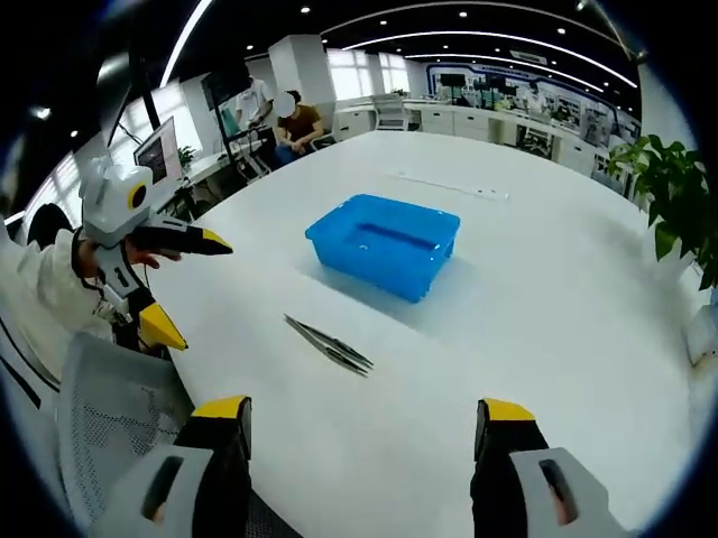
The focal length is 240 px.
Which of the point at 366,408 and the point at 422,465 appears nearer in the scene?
the point at 422,465

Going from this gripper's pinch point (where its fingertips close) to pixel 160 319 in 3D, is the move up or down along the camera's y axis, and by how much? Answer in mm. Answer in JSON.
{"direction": "up", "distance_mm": 32}

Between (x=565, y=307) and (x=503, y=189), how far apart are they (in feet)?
1.060

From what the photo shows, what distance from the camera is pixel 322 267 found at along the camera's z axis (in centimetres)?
32.6

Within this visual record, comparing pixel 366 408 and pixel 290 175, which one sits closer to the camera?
pixel 366 408

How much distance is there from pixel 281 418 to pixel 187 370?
6.10 inches

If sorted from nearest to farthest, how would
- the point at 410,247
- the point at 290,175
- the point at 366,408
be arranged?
the point at 366,408, the point at 410,247, the point at 290,175

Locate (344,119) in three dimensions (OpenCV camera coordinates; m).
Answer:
(-0.214, -2.000, 2.403)

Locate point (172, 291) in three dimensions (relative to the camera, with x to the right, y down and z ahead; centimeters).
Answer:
(-36.5, 1.8, 34.8)

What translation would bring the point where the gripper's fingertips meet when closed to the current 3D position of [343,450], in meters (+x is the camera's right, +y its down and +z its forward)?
(-0.020, 0.080, 0.038)

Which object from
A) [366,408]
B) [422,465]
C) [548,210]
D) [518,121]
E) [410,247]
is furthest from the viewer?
[518,121]

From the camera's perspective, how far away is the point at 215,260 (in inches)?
15.31

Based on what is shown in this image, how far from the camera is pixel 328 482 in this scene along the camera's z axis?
14.3cm

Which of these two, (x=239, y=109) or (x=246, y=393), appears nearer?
(x=246, y=393)

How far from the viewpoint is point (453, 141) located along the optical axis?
2.397 feet

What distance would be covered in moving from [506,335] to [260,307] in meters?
0.296

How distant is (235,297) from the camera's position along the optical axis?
1.016 ft

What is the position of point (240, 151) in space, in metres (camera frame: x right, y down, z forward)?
(-1.085, -1.165, 1.677)

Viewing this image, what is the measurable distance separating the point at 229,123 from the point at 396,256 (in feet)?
6.253

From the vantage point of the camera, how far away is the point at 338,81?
11.147 feet

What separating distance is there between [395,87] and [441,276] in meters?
5.227

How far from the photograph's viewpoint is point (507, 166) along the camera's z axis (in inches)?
20.93

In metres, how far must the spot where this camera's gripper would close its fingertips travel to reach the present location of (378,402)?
0.080

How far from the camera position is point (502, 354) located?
0.657ft

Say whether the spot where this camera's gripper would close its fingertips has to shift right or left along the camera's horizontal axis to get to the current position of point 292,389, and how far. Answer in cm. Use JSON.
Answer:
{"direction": "left", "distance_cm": 7.3}

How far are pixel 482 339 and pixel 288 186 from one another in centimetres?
57.6

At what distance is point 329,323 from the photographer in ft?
0.848
